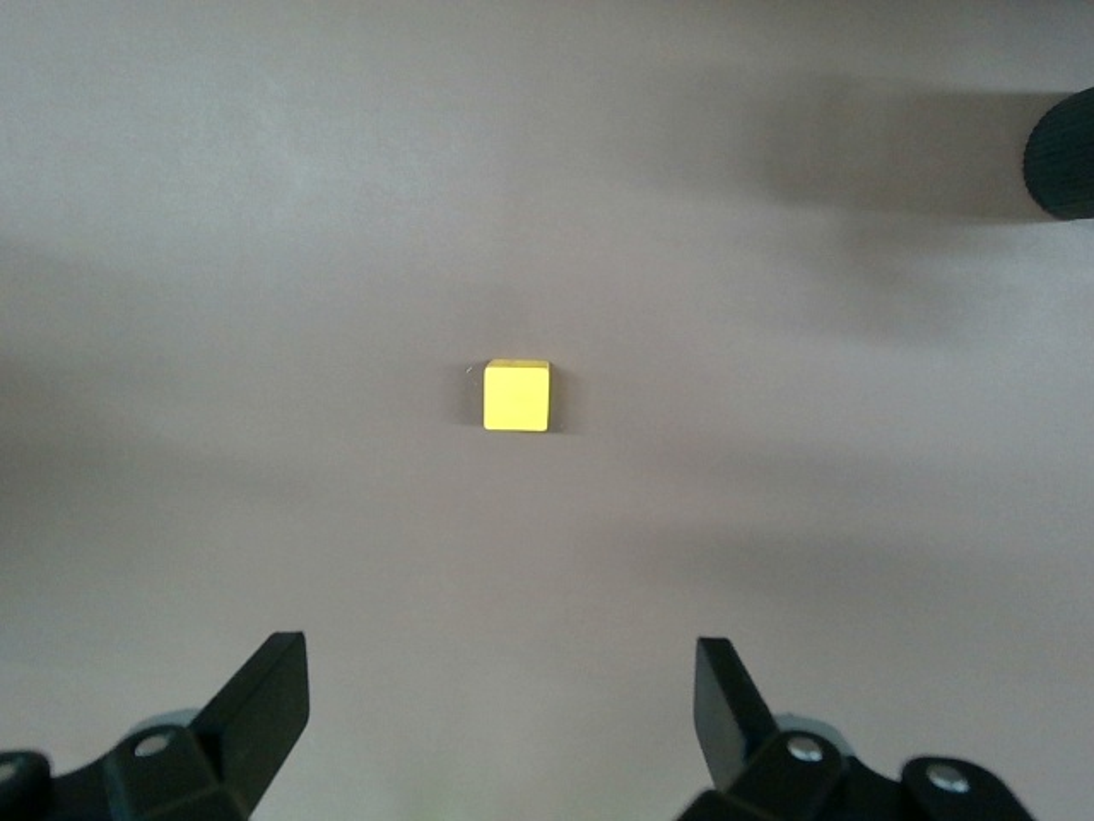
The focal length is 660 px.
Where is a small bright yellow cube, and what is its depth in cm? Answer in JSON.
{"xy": [517, 394], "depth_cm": 51.1}
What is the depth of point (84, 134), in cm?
53.1
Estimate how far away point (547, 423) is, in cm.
57.0
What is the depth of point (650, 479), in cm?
57.7
